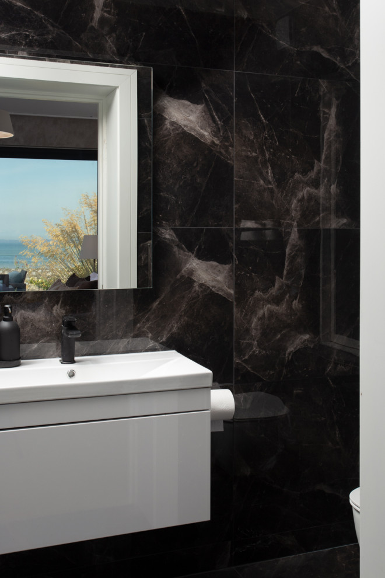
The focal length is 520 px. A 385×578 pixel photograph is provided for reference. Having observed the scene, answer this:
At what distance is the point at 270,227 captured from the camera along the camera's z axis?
247 centimetres

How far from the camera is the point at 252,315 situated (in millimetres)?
2457

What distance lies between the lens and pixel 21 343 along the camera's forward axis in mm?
2133

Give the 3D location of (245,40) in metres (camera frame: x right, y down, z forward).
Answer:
(0.25, -1.14, 2.38)

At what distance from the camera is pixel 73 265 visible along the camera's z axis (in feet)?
7.01

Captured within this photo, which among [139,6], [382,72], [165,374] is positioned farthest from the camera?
[139,6]

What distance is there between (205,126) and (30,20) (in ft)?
2.71

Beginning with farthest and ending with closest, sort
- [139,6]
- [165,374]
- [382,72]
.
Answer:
[139,6]
[165,374]
[382,72]

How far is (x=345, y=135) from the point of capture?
257cm

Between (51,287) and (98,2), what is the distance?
1193 millimetres

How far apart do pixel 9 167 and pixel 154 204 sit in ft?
2.01

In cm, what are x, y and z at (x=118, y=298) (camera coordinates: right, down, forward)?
(-32, 4, 224)

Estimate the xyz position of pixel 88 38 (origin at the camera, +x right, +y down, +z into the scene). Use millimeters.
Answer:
(-429, -1032, 2133)

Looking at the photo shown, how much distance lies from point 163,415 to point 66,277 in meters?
0.71

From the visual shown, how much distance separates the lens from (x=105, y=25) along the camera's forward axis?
215 cm

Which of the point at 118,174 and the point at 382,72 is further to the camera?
the point at 118,174

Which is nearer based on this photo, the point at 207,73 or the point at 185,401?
the point at 185,401

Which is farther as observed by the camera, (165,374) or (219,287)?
(219,287)

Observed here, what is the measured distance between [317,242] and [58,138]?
1.31 meters

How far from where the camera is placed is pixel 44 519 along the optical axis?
1731 mm

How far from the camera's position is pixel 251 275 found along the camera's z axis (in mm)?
2445

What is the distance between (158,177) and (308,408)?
1.35 meters

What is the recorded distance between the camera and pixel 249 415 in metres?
2.50
